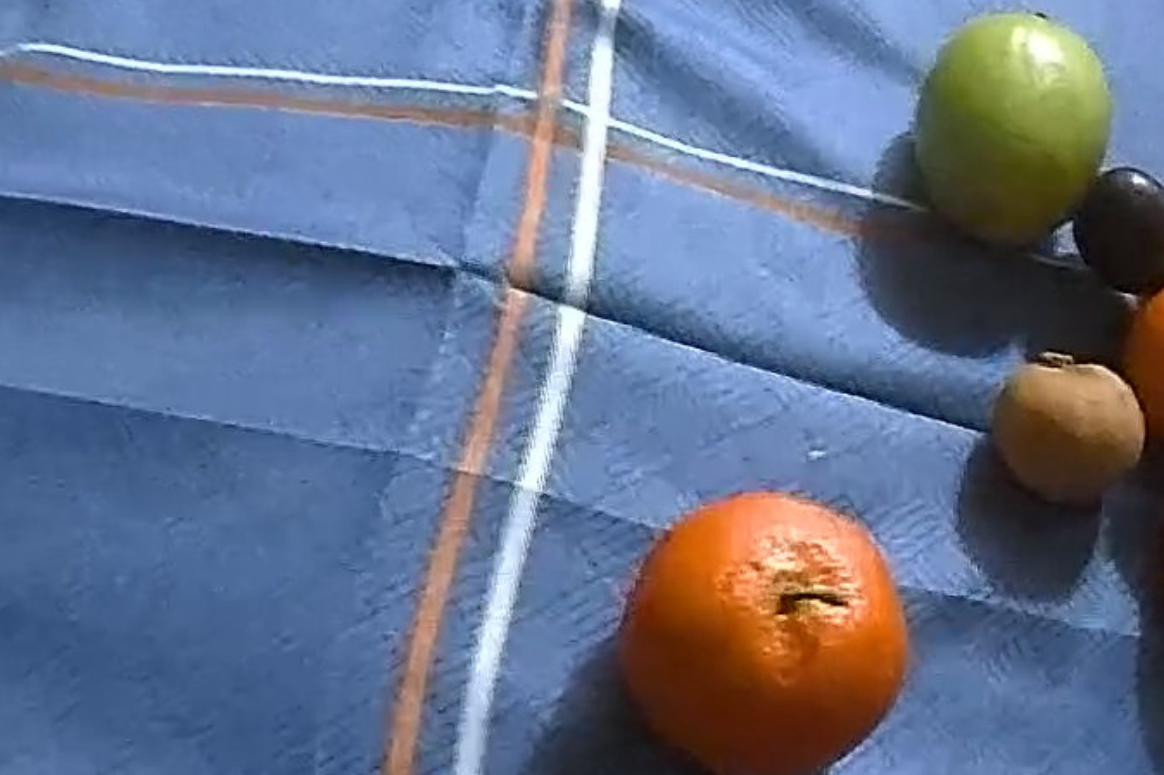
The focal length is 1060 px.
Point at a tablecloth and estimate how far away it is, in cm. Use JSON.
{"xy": [92, 347], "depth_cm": 17.4}
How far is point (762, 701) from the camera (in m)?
0.128
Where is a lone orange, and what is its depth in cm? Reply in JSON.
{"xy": [765, 632], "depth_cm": 12.8}
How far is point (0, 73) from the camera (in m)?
0.198
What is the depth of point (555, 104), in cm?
19.5
